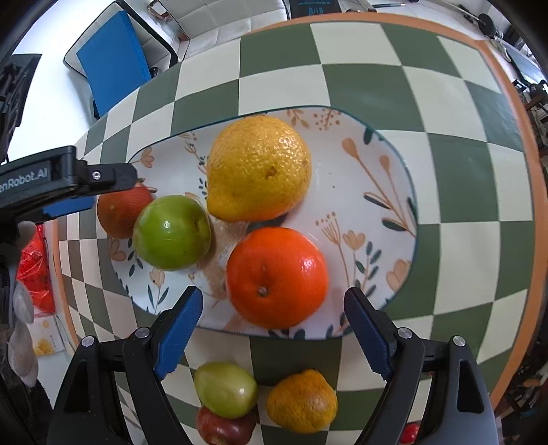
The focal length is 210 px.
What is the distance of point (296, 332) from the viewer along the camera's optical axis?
13.2 cm

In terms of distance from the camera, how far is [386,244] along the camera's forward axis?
0.406ft

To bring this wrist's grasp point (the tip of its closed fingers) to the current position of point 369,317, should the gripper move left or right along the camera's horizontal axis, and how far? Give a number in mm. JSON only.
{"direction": "right", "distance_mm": 43}

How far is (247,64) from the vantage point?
0.533 ft

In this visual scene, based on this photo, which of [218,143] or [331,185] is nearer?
[218,143]

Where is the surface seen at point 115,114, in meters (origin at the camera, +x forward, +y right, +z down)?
(0.221, -0.242, -0.183)

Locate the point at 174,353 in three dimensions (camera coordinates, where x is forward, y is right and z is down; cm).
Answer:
(7.2, -4.1, 5.1)

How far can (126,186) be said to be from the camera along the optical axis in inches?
4.48

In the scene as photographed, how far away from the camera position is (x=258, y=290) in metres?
0.106

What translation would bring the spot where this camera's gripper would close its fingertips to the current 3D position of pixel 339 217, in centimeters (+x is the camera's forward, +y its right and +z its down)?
(1.1, 4.5, -4.7)

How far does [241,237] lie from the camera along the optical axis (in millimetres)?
161

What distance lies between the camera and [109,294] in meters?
0.227

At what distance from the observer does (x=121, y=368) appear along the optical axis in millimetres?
54

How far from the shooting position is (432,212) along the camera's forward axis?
0.128m

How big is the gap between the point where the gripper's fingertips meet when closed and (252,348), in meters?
0.082

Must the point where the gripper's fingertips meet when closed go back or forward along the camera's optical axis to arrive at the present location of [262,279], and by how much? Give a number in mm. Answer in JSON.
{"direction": "back", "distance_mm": 24}

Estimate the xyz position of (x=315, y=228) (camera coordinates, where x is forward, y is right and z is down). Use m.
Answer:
(0.146, 0.030, -0.003)

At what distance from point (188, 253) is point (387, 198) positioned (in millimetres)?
137

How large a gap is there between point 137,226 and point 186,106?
0.462 ft

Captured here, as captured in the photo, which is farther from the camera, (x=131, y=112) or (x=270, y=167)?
(x=131, y=112)

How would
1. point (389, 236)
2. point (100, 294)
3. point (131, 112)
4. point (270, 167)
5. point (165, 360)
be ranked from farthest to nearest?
point (100, 294)
point (131, 112)
point (389, 236)
point (270, 167)
point (165, 360)

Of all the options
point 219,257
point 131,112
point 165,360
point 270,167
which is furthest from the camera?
point 131,112

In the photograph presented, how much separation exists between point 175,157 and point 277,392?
0.699 ft

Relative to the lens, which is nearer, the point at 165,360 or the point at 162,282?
the point at 165,360

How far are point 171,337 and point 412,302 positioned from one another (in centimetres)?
16.5

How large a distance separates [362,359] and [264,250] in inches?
5.24

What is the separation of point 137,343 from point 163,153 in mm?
161
